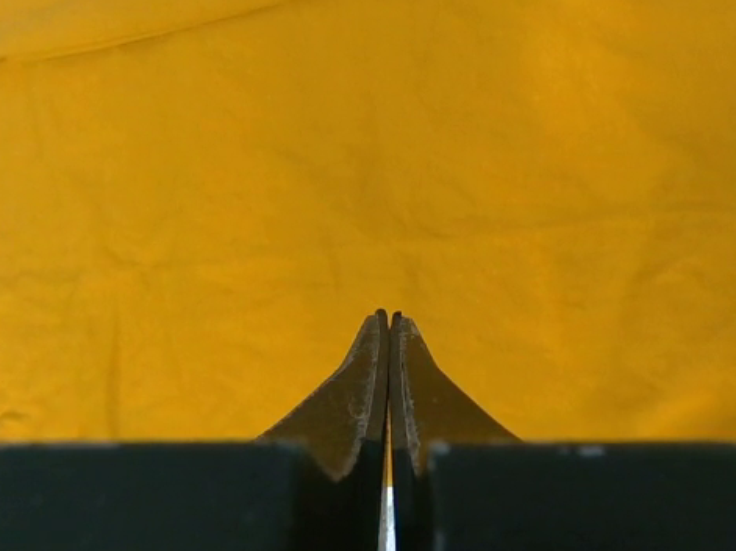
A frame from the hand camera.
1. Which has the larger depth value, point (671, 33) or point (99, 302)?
Point (99, 302)
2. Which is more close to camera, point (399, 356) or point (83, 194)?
Point (399, 356)
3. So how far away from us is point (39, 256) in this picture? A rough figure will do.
30cm
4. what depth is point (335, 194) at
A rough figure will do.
25cm
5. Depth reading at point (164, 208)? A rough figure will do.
28cm
